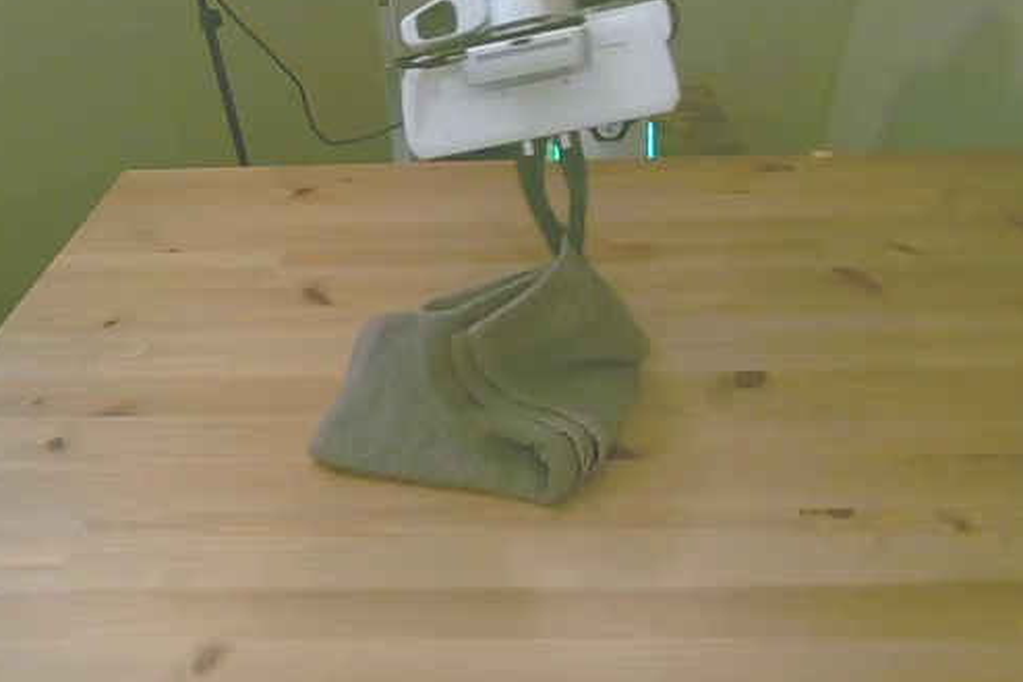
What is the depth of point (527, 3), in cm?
55.9
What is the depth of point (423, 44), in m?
0.587
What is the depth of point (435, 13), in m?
0.577
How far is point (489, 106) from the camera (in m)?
0.593
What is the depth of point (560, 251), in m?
0.605
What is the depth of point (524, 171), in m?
0.602
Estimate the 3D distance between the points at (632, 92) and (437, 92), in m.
0.141
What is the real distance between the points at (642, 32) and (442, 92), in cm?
15.0
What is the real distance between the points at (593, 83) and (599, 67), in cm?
1.2
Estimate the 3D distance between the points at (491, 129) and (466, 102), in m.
0.027
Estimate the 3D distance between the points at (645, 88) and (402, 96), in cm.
17.5
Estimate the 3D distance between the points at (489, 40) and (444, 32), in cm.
3.4
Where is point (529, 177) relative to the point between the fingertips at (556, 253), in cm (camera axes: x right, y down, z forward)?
-2.1, -5.7, -1.5
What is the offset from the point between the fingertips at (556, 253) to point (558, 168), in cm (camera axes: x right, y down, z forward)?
0.0, -6.3, -1.8
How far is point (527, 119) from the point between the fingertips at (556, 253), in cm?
10.5
